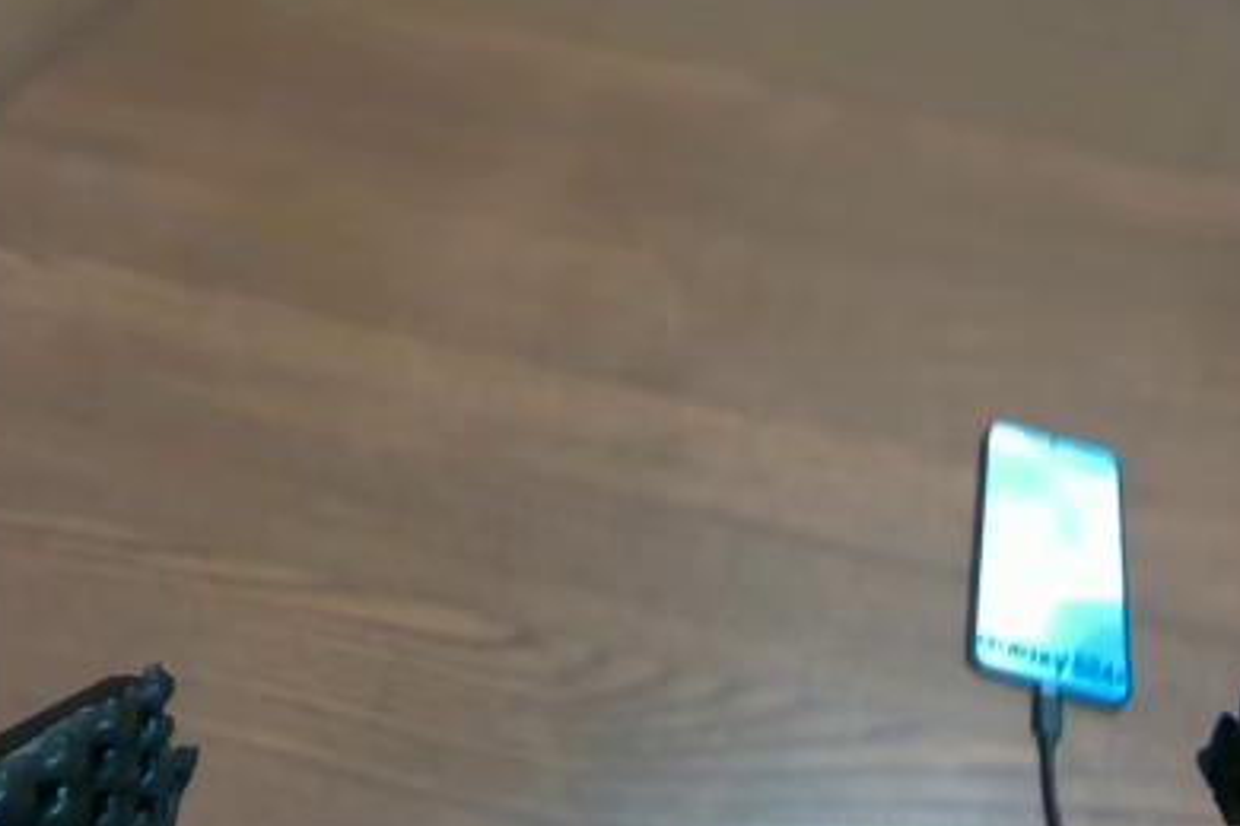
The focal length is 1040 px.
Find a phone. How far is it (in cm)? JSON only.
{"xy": [1044, 640], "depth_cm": 49.2}
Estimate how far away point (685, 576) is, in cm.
50.3
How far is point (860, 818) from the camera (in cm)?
43.1
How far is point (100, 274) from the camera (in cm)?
59.8
